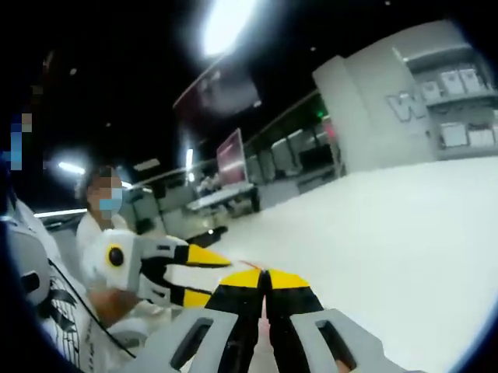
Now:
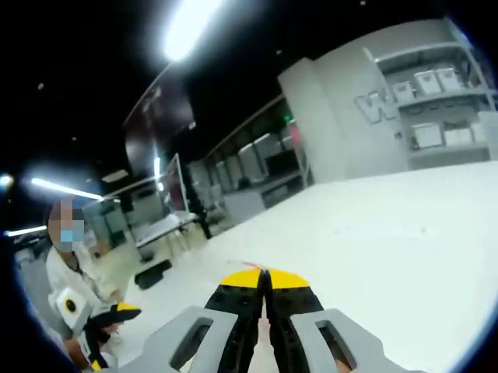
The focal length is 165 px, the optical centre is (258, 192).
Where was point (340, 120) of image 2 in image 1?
[372, 117]
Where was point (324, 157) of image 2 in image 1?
[357, 153]
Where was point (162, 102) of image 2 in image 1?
[221, 83]
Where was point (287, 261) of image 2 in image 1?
[345, 217]
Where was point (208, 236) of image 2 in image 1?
[256, 210]
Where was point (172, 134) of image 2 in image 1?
[231, 113]
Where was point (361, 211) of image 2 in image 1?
[398, 186]
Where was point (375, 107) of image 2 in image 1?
[405, 106]
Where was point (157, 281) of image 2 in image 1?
[214, 242]
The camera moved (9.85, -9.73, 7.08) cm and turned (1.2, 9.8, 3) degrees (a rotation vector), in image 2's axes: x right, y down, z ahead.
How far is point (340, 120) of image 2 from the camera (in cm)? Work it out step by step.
Match in image 1: (372, 117)
Lens distortion: too large to triangulate
Depth by eye ≈ 222.1 cm
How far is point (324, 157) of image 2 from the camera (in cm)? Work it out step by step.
Match in image 1: (357, 153)
Lens distortion: too large to triangulate
Depth by eye ≈ 253.2 cm
